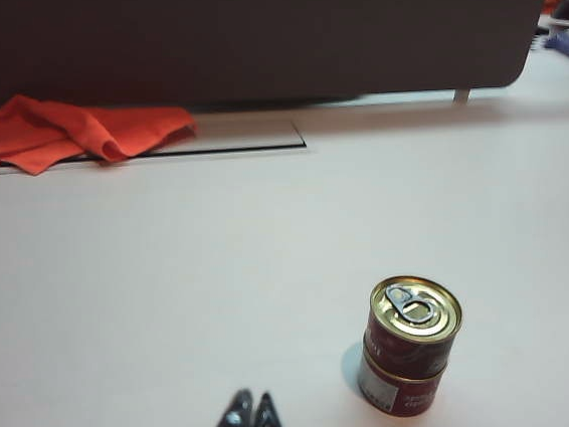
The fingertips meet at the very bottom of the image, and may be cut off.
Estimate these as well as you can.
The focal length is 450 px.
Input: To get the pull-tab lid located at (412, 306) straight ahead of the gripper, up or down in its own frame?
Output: down
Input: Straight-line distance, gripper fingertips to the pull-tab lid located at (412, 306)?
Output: approximately 18.5 centimeters
